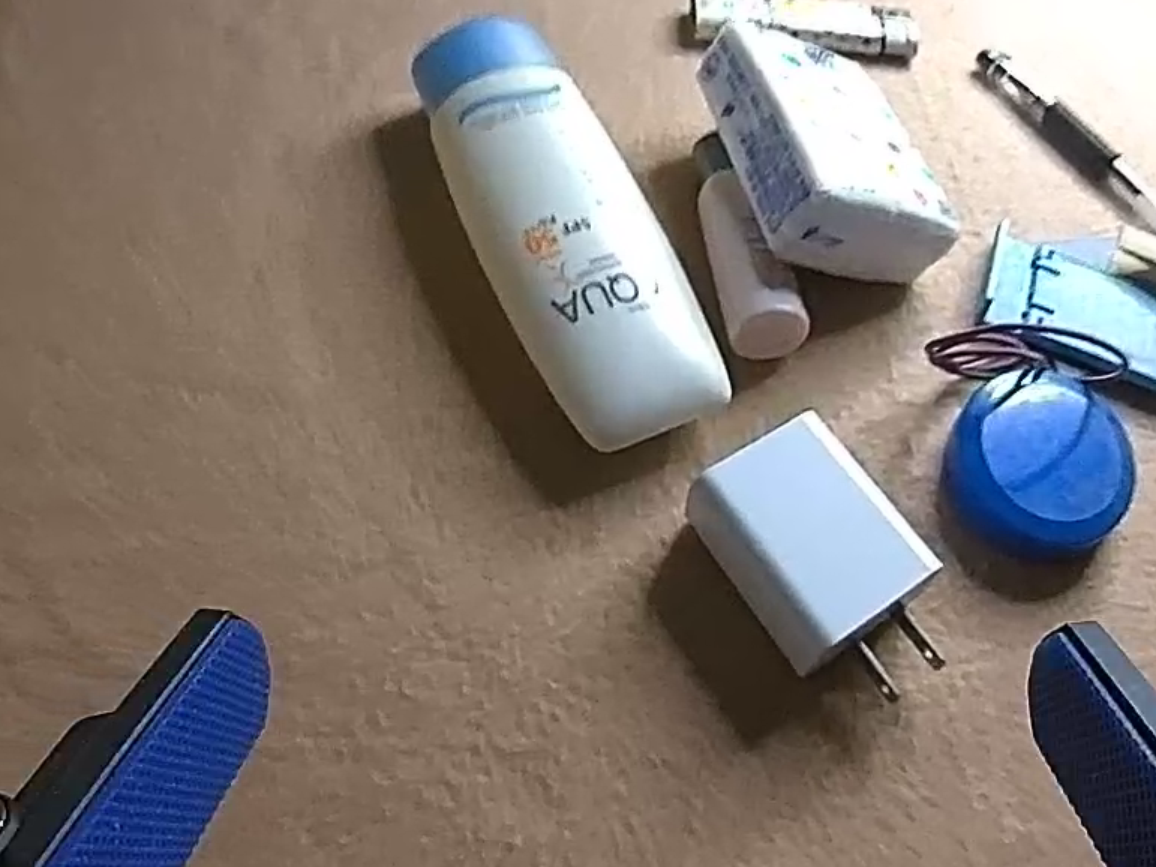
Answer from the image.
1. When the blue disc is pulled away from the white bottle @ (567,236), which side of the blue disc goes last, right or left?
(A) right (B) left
B
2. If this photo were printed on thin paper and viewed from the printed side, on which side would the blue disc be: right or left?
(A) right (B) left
A
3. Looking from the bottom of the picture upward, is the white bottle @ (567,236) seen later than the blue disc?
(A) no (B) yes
B
